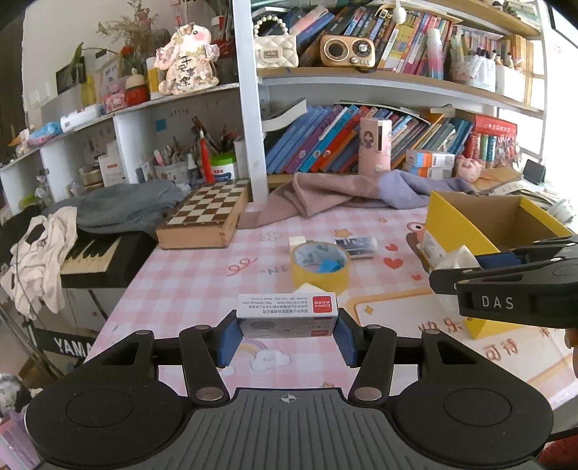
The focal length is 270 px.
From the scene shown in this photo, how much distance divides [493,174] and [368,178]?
0.434 metres

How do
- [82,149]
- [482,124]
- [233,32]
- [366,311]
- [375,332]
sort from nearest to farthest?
[375,332] → [366,311] → [233,32] → [482,124] → [82,149]

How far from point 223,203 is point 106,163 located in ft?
1.736

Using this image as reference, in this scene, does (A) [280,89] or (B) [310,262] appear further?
(A) [280,89]

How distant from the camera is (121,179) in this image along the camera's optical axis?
73.5cm

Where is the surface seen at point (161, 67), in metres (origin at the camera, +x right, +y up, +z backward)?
(-0.303, 0.428, -0.473)

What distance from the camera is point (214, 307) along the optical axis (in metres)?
0.370

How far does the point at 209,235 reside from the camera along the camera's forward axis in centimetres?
48.9

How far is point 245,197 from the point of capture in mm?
659

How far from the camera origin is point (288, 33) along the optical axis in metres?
0.501

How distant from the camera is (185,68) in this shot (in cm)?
49.6

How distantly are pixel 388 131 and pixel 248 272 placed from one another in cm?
48.2

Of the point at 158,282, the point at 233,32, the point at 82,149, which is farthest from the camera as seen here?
the point at 82,149

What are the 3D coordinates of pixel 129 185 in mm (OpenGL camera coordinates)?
(-435, 173, -622)

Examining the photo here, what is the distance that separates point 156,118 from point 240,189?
0.538 meters

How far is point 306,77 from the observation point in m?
0.622

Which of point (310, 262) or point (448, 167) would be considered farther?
point (448, 167)

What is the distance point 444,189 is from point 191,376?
0.753 m

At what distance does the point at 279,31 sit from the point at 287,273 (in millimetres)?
567

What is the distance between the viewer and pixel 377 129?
0.583 meters

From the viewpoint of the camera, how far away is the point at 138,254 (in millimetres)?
489

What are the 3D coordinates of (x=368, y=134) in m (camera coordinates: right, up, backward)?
(0.194, 0.285, -0.606)

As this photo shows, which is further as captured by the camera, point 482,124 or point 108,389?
point 482,124
